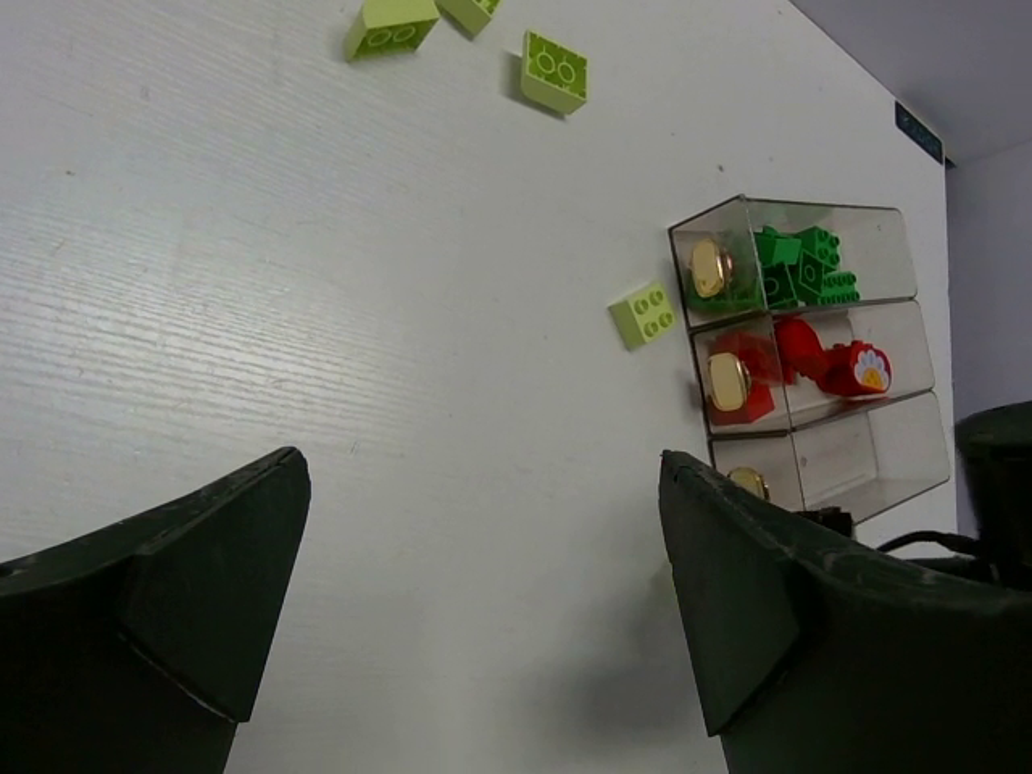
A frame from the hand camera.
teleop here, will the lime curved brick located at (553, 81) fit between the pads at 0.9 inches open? no
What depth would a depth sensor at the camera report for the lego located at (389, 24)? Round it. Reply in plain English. The lego located at (389, 24) appears at a camera distance of 13 inches.
